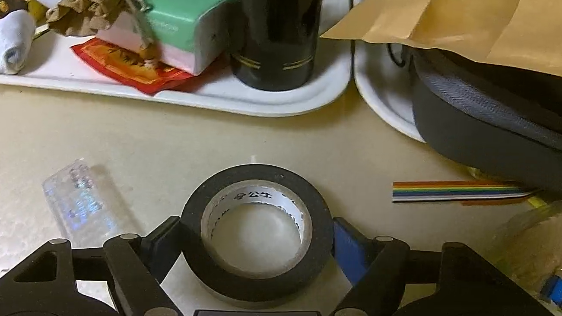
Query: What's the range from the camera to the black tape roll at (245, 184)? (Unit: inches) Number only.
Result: 6
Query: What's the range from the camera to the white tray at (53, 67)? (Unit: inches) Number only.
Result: 10
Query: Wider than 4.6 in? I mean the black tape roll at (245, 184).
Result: No.
